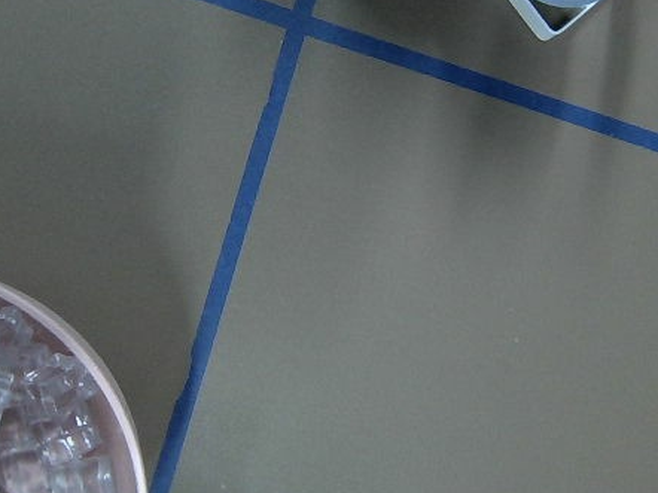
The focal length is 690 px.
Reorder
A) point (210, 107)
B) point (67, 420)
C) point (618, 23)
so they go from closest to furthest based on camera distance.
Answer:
point (67, 420) < point (210, 107) < point (618, 23)

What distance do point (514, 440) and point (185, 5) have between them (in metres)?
0.293

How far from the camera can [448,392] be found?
1.245 feet

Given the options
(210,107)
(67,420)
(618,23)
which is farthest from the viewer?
(618,23)

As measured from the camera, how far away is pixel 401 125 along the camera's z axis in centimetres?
36.8

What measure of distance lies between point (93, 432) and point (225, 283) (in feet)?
0.316

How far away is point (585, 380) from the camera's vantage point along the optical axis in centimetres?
38.8

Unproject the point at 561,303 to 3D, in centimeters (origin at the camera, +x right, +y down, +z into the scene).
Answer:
(13.0, 3.2, 38.4)

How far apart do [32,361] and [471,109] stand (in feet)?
0.840

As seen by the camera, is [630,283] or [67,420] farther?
[630,283]

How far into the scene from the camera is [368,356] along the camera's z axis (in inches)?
14.70

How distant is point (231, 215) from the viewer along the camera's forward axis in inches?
14.18

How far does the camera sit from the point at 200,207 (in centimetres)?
35.8

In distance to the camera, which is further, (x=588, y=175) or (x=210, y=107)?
(x=588, y=175)

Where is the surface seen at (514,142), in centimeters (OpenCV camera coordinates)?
(10.1, -5.7, 37.6)

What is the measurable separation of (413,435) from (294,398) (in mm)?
69

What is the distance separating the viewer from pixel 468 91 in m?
0.371

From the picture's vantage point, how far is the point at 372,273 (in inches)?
14.60

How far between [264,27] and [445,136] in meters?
0.112

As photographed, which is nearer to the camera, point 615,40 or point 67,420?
point 67,420

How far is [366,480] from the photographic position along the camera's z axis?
0.377m

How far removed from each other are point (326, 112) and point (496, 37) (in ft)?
0.331

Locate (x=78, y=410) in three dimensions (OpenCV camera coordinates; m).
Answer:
(-0.119, 0.078, 0.328)
